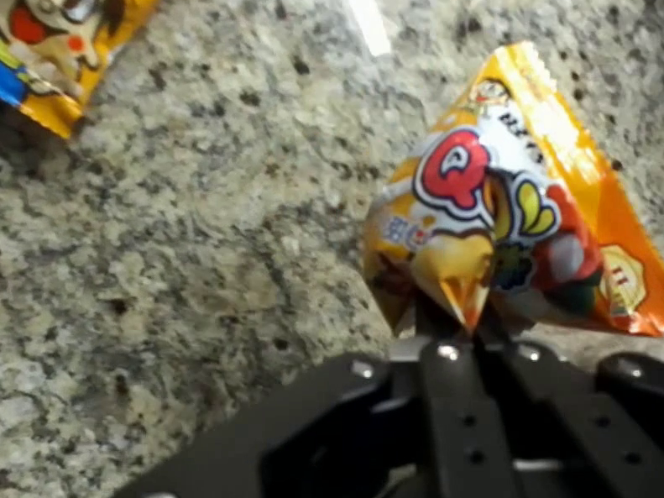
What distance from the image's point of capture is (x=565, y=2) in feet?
0.98

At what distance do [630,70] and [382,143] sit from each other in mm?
146

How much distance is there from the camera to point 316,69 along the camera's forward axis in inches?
10.03

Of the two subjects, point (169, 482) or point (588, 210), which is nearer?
point (169, 482)

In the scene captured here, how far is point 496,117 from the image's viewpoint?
14.1cm

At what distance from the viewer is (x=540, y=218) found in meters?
0.14

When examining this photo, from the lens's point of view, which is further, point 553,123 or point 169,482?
point 553,123

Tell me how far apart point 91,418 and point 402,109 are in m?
0.18

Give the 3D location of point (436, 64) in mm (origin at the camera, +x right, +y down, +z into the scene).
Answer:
(46, -81, 274)

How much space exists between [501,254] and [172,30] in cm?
16.0

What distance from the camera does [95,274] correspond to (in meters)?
0.23

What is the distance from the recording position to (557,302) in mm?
141

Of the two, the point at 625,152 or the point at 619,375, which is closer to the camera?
the point at 619,375

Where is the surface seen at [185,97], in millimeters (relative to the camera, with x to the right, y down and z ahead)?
(-55, -57, 237)

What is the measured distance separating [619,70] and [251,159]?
19.6 cm

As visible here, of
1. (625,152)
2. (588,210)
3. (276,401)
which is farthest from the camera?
(625,152)

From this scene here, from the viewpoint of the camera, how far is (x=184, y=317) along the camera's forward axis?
23.6 centimetres

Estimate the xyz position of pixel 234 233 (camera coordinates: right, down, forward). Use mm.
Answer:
(-38, -6, 243)

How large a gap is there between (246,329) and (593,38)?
0.22m

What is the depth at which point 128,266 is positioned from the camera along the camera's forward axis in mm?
229

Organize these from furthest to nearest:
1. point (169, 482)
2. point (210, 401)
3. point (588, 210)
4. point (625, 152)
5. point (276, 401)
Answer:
point (625, 152)
point (210, 401)
point (588, 210)
point (276, 401)
point (169, 482)

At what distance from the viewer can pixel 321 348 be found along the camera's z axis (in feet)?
0.84

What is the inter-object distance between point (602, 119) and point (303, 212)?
0.16 meters
